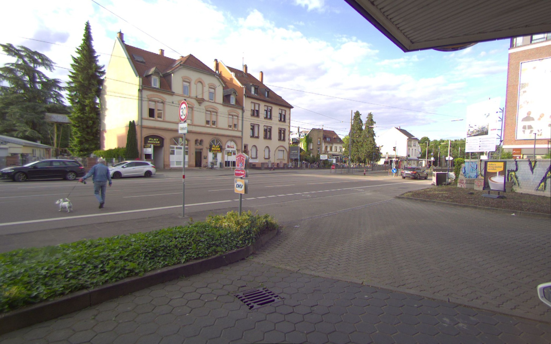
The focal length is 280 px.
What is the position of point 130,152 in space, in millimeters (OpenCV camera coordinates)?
(-16442, -2302, 31547)

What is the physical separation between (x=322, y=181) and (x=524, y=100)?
27281 mm

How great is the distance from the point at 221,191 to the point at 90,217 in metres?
6.79

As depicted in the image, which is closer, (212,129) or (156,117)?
(156,117)

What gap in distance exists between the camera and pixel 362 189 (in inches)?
729

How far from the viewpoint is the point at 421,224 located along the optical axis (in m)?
7.65

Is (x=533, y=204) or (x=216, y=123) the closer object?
(x=533, y=204)

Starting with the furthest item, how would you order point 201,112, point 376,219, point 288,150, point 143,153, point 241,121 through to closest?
point 288,150 → point 241,121 → point 201,112 → point 143,153 → point 376,219

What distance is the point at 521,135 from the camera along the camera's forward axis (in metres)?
32.0

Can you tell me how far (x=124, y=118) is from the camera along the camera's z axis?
34.6 metres

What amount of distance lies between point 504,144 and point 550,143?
3881 mm

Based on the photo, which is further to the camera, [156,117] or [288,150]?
[288,150]

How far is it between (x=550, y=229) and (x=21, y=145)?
46198 millimetres

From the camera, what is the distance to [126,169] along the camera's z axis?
24.5 m

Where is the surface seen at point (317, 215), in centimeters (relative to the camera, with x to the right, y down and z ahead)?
(128, 128, 913)

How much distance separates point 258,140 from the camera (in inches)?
1875

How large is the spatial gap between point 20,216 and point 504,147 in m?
42.2

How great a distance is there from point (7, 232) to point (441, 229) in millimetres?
9776

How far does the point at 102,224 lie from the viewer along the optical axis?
23.0 feet

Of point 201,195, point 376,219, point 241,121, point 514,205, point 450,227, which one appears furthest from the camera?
point 241,121

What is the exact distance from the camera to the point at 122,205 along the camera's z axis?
10.2m

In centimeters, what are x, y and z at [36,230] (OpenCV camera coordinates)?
(-544, 122, 638)

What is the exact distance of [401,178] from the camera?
2982cm
